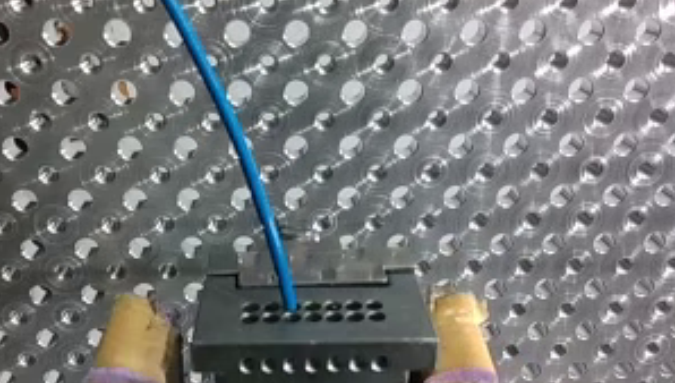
(1) How far does the camera sit from the spot at (220, 196)?
Solution: About 248 mm
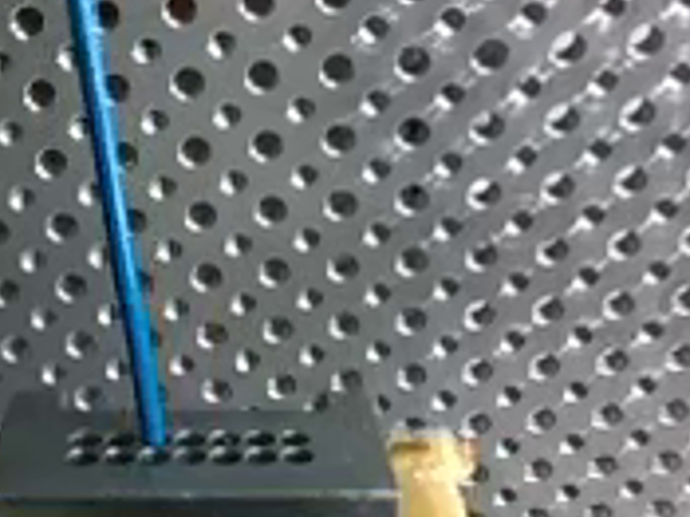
(2) How far does the camera sit from the connector @ (187, 495)?
Solution: About 111 mm
